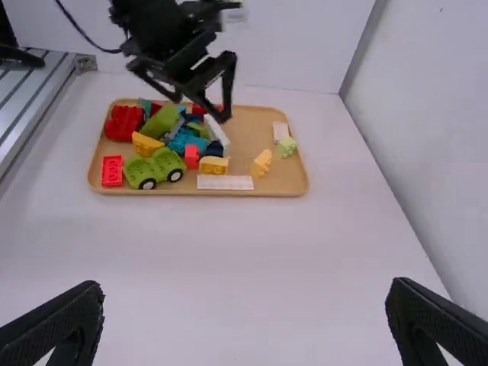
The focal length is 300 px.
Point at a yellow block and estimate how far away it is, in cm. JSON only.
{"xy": [214, 165], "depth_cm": 51.7}
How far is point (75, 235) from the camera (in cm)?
41.5
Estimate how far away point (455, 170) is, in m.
0.476
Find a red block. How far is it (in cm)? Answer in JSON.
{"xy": [112, 163], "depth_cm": 50.0}
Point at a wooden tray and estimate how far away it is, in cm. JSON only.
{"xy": [249, 130], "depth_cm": 63.9}
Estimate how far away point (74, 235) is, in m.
0.414
